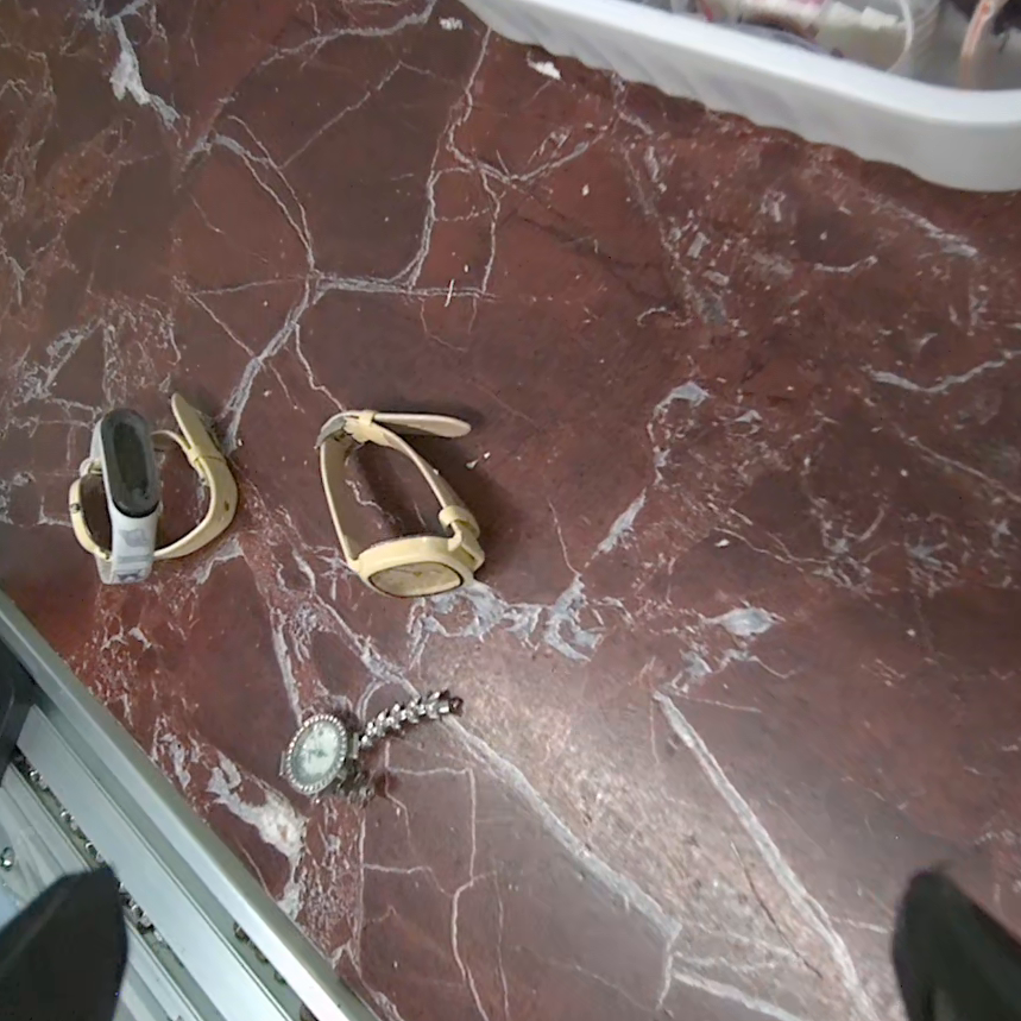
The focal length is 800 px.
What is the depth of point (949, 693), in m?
0.198
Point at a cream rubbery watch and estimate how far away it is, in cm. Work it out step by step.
Location: (121, 455)
Edge pixels: (72, 523), (219, 447)
Size in pixels = sqrt((219 - 72)**2 + (523 - 447)**2) = 165 px
Physical size ~ 6.8 cm
Distance from the camera = focal length * physical size / size in pixels = 800 * 6.8 / 165 = 33.0 cm
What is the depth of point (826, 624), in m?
0.214
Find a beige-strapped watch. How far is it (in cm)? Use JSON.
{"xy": [422, 565], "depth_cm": 25.0}
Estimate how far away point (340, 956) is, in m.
0.279
